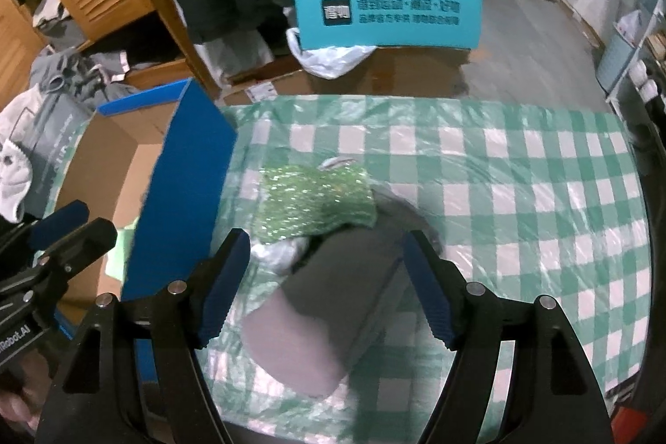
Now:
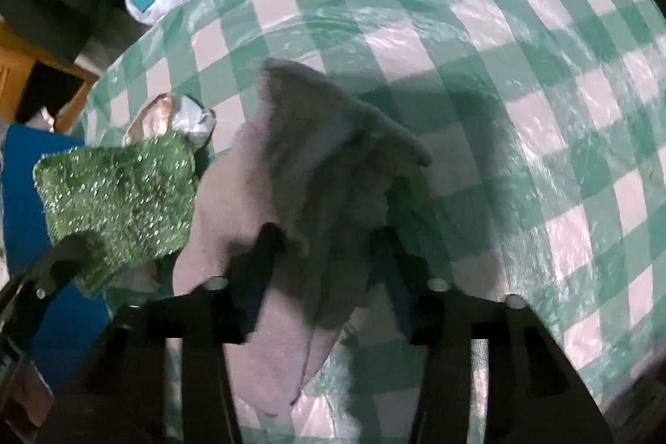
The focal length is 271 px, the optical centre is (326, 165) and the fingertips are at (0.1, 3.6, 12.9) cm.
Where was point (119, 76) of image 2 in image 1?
[306, 110]
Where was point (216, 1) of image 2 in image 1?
[414, 112]
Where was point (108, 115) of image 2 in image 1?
[287, 135]
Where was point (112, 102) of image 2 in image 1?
[293, 127]
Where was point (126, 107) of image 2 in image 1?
[311, 140]
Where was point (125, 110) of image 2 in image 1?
[308, 142]
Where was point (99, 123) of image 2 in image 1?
[273, 134]
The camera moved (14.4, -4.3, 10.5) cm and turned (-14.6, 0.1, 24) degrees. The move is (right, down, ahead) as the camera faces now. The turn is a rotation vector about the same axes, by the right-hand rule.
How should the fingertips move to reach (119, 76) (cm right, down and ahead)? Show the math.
In image 1: (306, 110)
Lens distortion: too large to triangulate
Estimated depth ≈ 20.4 cm
Right of the camera ≈ -21.0 cm
Down from the camera ≈ -9.0 cm
From the fingertips = (right, down, depth) - fingertips = (-21.0, -9.0, 20.4) - (0.1, 3.6, 12.9) = (-21.1, -12.6, 7.5) cm
If I closed now, would that point be between the fingertips? no
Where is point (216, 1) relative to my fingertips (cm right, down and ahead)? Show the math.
In image 1: (414, 112)
Lens distortion: too large to triangulate
Estimated depth ≈ 17.4 cm
Right of the camera ≈ -8.7 cm
Down from the camera ≈ -13.1 cm
From the fingertips = (right, down, depth) - fingertips = (-8.7, -13.1, 17.4) - (0.1, 3.6, 12.9) = (-8.8, -16.7, 4.5) cm
If I closed now, would that point be between the fingertips? no
